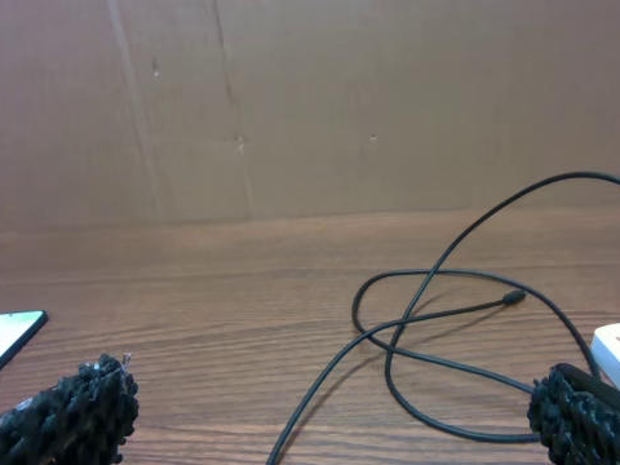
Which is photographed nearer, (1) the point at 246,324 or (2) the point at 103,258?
(1) the point at 246,324

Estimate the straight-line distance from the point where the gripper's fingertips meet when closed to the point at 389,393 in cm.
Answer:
24.3

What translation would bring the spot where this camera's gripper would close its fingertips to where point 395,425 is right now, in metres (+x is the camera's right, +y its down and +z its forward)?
(0.053, 0.101, 0.194)

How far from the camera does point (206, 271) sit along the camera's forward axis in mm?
518

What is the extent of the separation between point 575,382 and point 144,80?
2.036ft

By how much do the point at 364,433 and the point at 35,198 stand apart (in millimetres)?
641

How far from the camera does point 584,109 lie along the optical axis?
508 millimetres

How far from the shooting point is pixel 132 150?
62.8 centimetres

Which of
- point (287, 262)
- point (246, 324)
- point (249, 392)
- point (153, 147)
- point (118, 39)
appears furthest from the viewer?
point (153, 147)

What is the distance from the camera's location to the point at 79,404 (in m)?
0.078

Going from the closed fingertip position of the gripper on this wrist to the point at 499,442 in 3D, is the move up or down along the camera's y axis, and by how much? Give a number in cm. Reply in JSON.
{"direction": "down", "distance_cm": 10.3}

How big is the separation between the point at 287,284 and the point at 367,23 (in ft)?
1.088

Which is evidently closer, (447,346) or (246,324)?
(447,346)

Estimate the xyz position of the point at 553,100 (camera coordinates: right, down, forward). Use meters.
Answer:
(0.312, -0.170, 0.510)

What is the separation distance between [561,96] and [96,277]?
62.7cm

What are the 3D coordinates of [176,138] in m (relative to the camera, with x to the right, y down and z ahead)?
(-0.188, -0.133, 0.610)

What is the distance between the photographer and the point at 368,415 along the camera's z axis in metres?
0.300

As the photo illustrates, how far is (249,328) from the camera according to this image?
1.340ft

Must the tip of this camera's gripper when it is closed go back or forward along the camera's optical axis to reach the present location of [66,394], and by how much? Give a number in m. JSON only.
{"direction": "back", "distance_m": 0.017}

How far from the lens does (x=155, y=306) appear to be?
46.3 cm

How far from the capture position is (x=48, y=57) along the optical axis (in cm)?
58.9

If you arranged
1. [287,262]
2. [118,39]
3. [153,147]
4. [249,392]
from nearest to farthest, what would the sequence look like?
[249,392]
[287,262]
[118,39]
[153,147]

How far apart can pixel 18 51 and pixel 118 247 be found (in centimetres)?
29.3

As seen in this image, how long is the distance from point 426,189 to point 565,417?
20.61 inches

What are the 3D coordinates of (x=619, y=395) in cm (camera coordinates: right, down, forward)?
(5.5, 2.9, 7.0)

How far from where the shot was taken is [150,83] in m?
0.583

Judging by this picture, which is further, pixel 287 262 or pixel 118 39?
pixel 118 39
